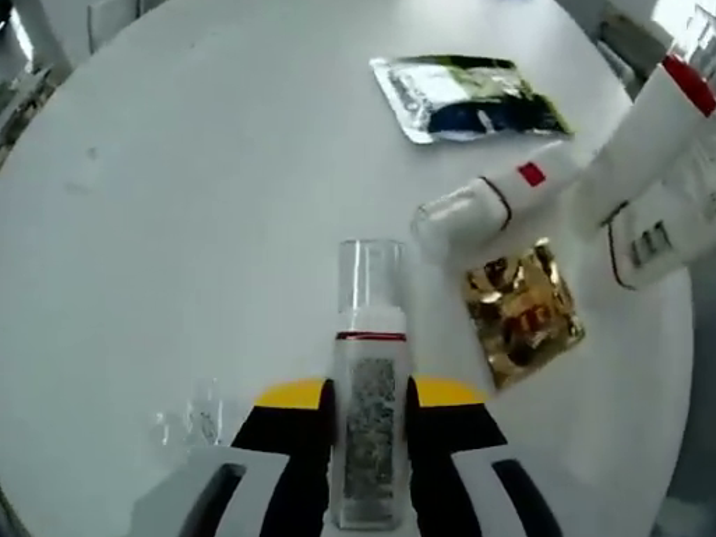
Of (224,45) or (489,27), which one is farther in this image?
(489,27)

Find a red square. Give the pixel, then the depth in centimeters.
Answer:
[532,173], 13.4 centimeters

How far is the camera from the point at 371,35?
0.24m

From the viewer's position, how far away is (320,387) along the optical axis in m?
0.10

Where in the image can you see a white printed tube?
(715, 182)

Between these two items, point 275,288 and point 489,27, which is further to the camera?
point 489,27

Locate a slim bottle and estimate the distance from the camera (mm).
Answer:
[369, 370], 105 mm

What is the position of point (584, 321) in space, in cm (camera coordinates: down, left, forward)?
(3.3, -13.1, 13.3)

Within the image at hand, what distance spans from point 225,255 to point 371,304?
8.4 cm

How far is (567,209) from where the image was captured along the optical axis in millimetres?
160

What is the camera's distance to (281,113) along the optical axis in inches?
7.43

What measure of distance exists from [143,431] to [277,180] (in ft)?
0.55

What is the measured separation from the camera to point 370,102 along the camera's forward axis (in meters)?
0.19

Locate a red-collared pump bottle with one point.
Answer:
[665, 119]

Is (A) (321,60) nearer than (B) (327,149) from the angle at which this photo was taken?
No

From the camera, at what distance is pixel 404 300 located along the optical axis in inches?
5.45

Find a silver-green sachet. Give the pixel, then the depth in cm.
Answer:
[469, 98], 19.0 cm

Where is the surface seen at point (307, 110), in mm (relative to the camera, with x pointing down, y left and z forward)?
(-113, 36, 189)

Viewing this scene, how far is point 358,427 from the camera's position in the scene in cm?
9.7

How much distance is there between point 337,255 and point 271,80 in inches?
6.93

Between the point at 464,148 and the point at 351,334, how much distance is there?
141 mm

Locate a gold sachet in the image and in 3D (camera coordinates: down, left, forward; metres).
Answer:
(525, 307), at (0.021, -0.087, 0.135)

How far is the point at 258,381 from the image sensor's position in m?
0.13
